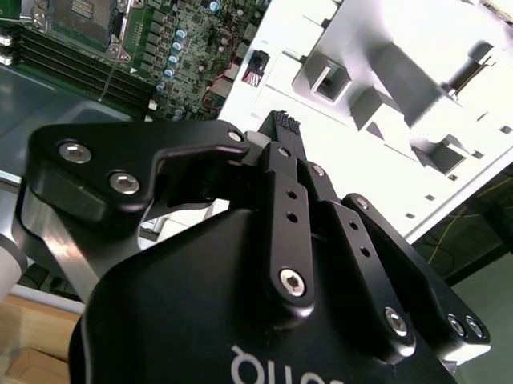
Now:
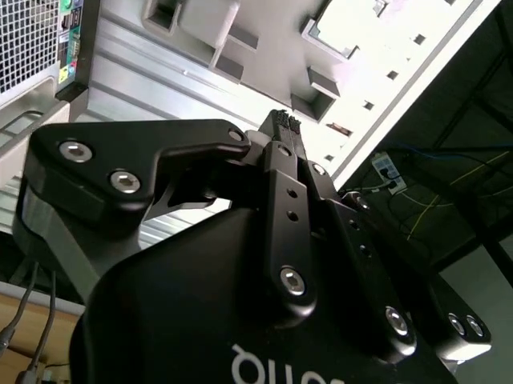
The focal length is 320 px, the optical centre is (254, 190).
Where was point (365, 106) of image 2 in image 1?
[474, 156]
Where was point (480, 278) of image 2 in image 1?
[506, 286]
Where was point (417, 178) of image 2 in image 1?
hidden
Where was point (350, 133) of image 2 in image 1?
[456, 178]
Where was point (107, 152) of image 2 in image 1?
on the gripper
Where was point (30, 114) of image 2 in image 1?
hidden
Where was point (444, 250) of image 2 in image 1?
[468, 258]
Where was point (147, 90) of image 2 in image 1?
hidden
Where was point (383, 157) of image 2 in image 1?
hidden
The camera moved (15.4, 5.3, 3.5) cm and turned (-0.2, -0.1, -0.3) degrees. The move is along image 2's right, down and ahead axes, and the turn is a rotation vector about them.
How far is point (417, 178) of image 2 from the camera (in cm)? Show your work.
In image 1: hidden, so can't triangulate
Depth ≈ 135.1 cm
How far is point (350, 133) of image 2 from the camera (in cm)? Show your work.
In image 1: (456, 178)
Lens distortion: small
Without the rotation = (456, 178) rotated by (0.2, 0.1, 0.3) degrees = (457, 178)
Disparity in x = 457 − 350 = 107 px
Pixels from centre = 457 − 254 = 203 px
Depth = (focal length × move right − pixels from centre × move ahead) ÷ disparity = (320 × 15.4 − 203 × 3.5) ÷ 107 = (4928 − 710.5) ÷ 107 = 4217.5 ÷ 107 = 39.4 cm
